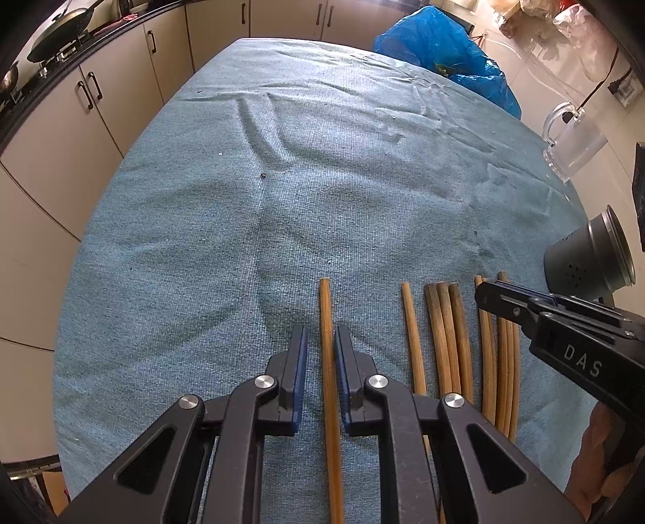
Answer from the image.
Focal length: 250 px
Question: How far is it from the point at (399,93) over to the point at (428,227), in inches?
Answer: 8.0

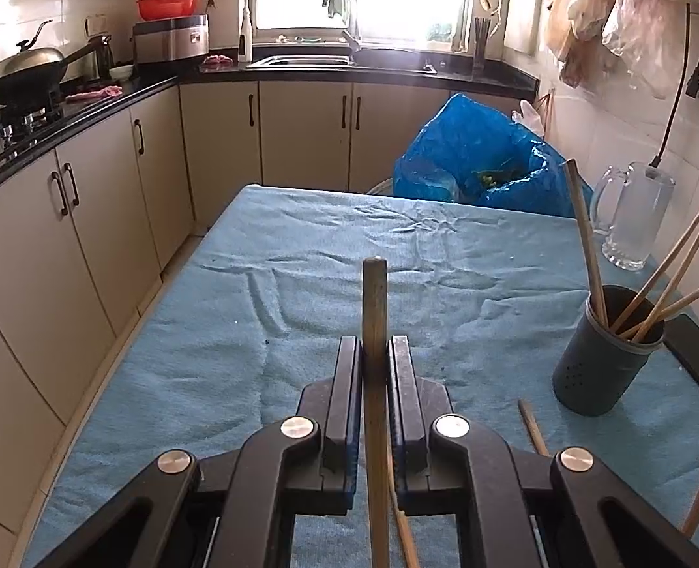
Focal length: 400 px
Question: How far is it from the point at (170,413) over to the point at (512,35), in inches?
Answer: 71.9

